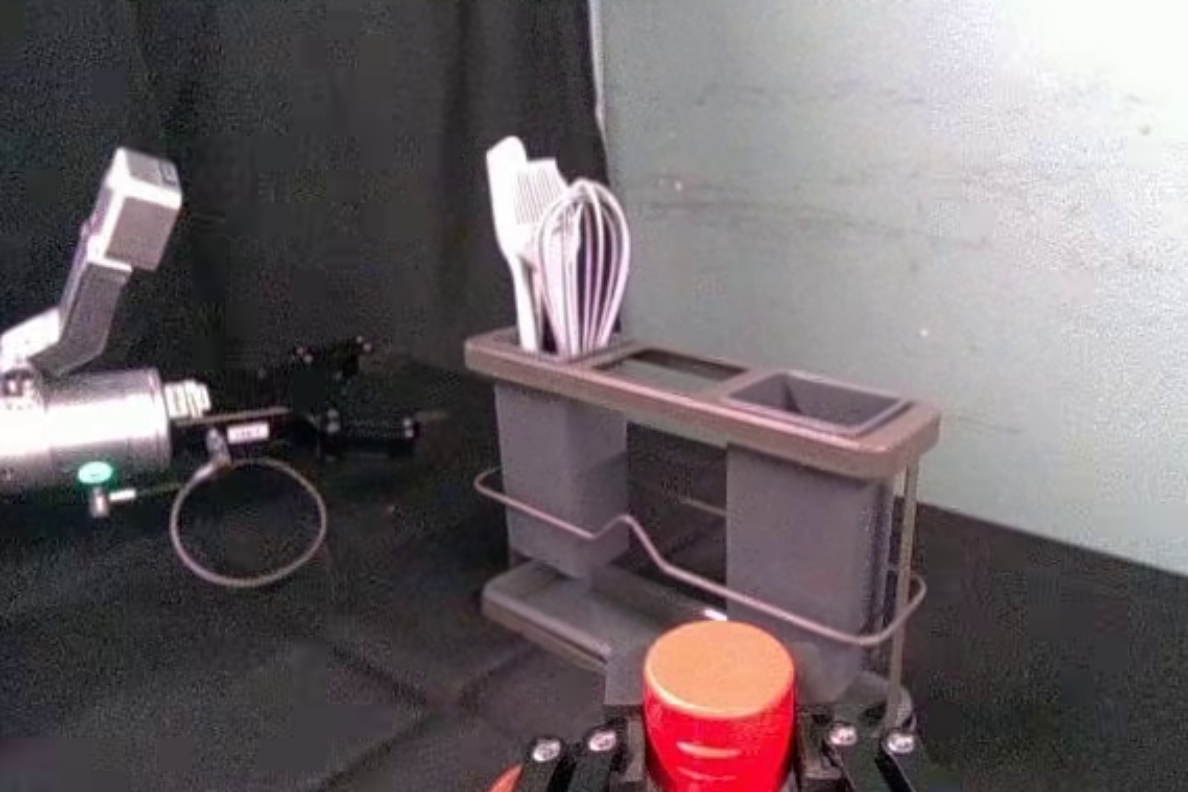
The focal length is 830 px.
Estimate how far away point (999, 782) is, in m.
0.351
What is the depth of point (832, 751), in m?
0.129
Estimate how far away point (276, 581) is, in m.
0.508
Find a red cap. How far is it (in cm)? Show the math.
Location: (719, 713)
Opposite edges: (644, 716), (796, 716)
Apparent size = 796 - 644 = 152 px
Actual size ≈ 2.4 cm
Depth = focal length × actual size / apparent size = 830 × 2.4 / 152 = 13.1 cm
